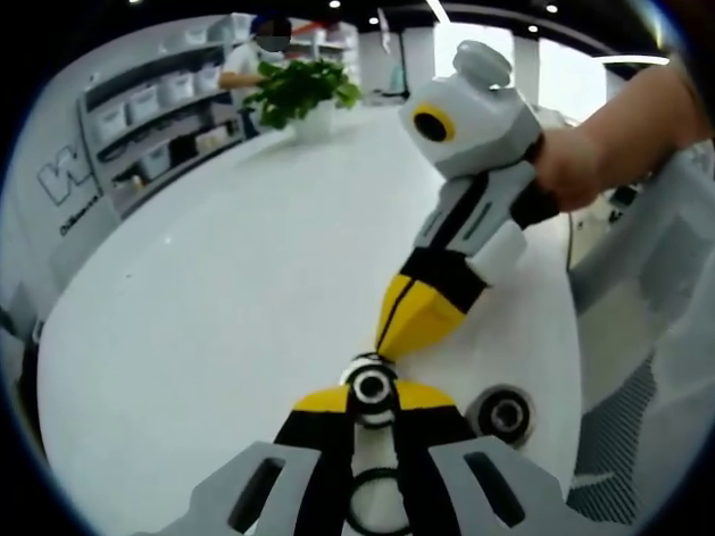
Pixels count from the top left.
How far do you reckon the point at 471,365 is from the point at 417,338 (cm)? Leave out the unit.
5
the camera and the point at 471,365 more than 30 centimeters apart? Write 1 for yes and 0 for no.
0
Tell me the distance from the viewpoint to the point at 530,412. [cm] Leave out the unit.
9
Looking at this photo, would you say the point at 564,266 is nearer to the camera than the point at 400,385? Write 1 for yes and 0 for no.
0
